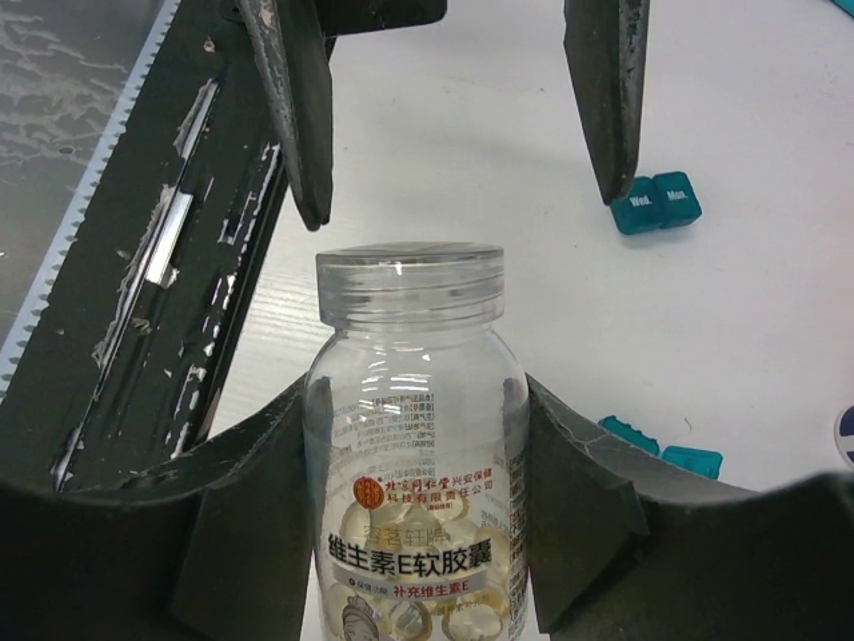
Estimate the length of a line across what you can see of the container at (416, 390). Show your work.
Real span ≈ 4.6 cm
Edge pixels: (306, 442), (526, 442)
Span in pixels = 526 - 306 = 220 px
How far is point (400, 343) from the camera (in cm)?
9.6
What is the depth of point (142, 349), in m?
0.332
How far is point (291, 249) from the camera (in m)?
0.365
